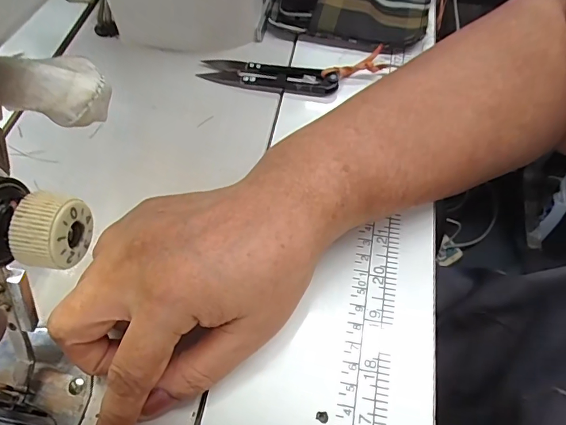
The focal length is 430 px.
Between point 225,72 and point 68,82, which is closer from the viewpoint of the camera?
point 68,82

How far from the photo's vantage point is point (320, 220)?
0.204 meters

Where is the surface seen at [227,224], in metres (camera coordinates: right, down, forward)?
(-0.025, 0.005, 0.196)

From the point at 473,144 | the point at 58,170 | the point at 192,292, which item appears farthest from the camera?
the point at 58,170

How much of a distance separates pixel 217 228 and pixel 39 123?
0.600ft

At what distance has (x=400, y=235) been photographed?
24.9 centimetres

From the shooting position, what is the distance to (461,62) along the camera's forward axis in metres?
0.247

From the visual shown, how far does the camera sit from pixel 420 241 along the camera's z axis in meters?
0.247

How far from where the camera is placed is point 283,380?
0.682 ft

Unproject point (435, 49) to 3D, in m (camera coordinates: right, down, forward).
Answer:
(0.095, -0.101, 0.270)

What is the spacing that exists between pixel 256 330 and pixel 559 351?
16.3cm

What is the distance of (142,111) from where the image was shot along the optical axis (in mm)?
306

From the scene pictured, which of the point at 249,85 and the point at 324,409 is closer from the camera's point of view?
the point at 324,409

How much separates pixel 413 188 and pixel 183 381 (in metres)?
0.145

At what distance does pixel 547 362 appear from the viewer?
233 millimetres

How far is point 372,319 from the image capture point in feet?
0.734

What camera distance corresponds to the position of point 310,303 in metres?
0.229

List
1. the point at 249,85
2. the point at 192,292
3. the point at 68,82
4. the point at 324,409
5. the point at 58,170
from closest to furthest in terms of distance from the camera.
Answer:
the point at 68,82, the point at 192,292, the point at 324,409, the point at 58,170, the point at 249,85

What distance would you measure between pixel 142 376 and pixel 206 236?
62 mm

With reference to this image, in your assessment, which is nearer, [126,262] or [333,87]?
[126,262]

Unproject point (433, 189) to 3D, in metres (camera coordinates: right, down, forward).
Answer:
(0.081, -0.013, 0.233)

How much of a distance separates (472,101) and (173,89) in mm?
202

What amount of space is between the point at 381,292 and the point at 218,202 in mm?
99
